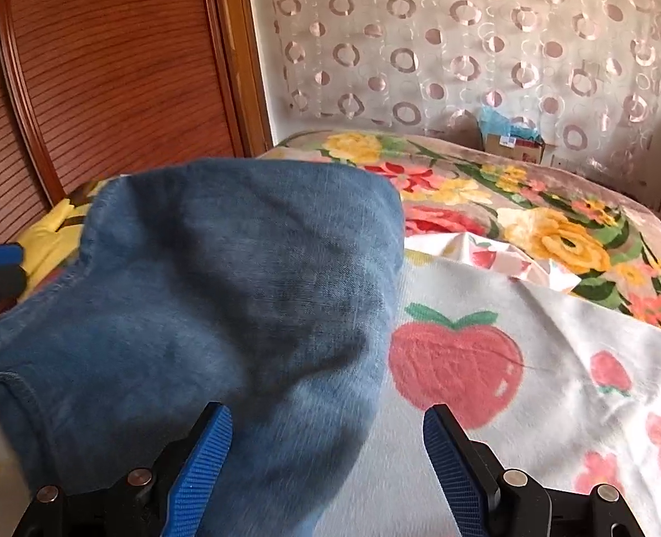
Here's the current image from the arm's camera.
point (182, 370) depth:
151 mm.
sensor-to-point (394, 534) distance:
118 mm.
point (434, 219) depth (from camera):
814 mm.
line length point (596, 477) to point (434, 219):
739 mm.
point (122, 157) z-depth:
783 mm.
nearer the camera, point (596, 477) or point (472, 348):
Point (596, 477).
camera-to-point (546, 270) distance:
566 mm.
